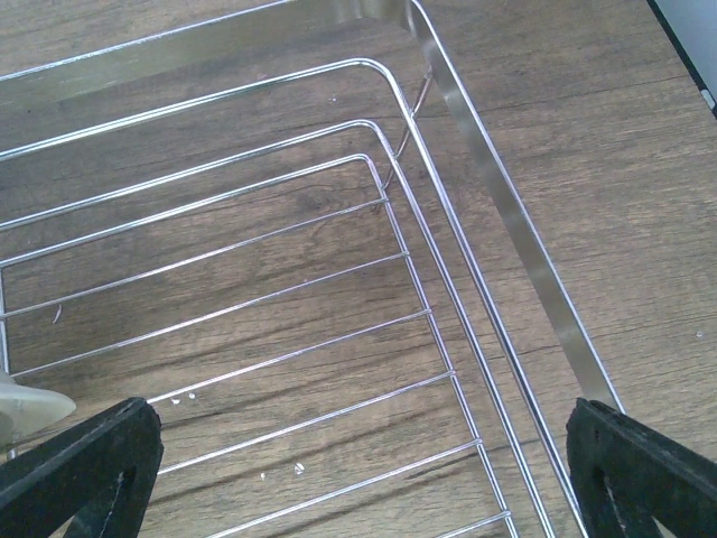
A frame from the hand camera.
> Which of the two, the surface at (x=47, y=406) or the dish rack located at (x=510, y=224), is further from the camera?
The surface at (x=47, y=406) is more distant.
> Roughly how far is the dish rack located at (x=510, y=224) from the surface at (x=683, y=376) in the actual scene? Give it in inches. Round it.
roughly 6 in
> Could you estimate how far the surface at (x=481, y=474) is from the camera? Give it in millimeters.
The camera is 205 mm from the surface at (x=481, y=474).
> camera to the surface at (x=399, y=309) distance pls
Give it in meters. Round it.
Somewhere near 0.23 m.
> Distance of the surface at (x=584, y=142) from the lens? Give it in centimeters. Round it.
Its depth is about 26 cm.
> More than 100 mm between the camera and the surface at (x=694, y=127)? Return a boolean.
true
